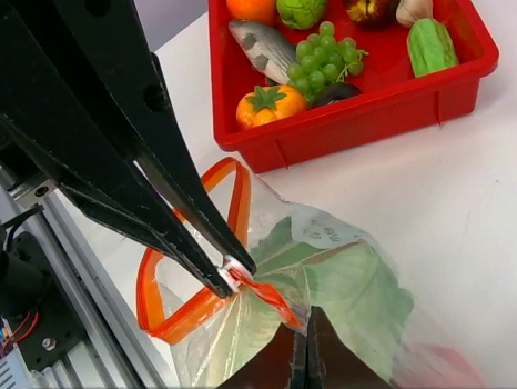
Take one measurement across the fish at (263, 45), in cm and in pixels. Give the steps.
Physical span ≈ 5.4 cm
Edges: (250, 61), (277, 31)
Span in the image = sqrt((277 - 250)^2 + (61 - 31)^2) = 40 px
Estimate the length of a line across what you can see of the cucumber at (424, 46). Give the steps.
Physical span ≈ 4.5 cm
Edges: (408, 52), (449, 38)
Span in the image = sqrt((449 - 408)^2 + (52 - 38)^2) = 43 px
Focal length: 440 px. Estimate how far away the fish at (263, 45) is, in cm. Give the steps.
Distance from the camera = focal length * physical span / span in the image = 440 * 5.4 / 40 = 59.4 cm
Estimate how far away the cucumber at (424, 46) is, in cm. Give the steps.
Distance from the camera = focal length * physical span / span in the image = 440 * 4.5 / 43 = 46.0 cm
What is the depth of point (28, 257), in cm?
54.0
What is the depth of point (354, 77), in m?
0.542
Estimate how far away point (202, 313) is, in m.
0.200
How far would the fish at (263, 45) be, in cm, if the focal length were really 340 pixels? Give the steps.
Distance from the camera = focal length * physical span / span in the image = 340 * 5.4 / 40 = 45.9 cm
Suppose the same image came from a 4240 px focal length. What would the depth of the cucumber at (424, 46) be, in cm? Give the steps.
Distance from the camera = focal length * physical span / span in the image = 4240 * 4.5 / 43 = 443.7 cm
